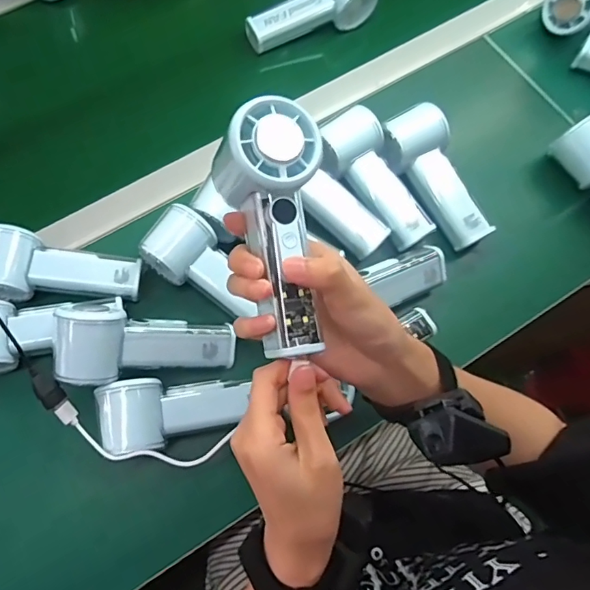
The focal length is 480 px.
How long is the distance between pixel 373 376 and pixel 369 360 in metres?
0.013

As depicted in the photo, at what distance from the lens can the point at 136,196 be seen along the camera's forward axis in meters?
0.499

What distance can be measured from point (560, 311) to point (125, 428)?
1063 mm

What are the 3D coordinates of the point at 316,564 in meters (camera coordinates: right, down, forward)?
(0.010, 0.163, 0.295)

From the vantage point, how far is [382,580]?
41.2 cm

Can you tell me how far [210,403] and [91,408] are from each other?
10.0 cm

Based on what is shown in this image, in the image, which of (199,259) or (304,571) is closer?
(304,571)

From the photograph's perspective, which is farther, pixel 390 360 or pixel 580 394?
pixel 580 394

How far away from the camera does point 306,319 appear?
0.939ft

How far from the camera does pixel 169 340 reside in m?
0.399

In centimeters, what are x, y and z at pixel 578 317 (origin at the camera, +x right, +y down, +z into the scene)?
(58.7, 4.7, 112.7)

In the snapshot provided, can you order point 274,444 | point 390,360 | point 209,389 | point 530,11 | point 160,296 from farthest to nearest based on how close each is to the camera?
point 530,11 → point 160,296 → point 209,389 → point 390,360 → point 274,444

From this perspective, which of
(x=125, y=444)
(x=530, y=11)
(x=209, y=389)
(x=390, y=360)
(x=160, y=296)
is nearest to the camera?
(x=390, y=360)

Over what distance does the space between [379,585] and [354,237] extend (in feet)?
0.984

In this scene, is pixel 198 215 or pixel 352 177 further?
pixel 352 177

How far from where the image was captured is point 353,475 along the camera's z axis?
1.880 ft

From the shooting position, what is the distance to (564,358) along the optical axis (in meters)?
1.216

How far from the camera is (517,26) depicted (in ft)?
2.108

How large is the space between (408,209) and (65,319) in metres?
0.342

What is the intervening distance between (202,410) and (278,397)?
0.138 m

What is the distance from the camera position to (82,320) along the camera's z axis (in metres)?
0.357

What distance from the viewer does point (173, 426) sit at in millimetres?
388

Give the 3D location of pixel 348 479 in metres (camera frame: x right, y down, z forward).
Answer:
(0.056, 0.214, 0.572)
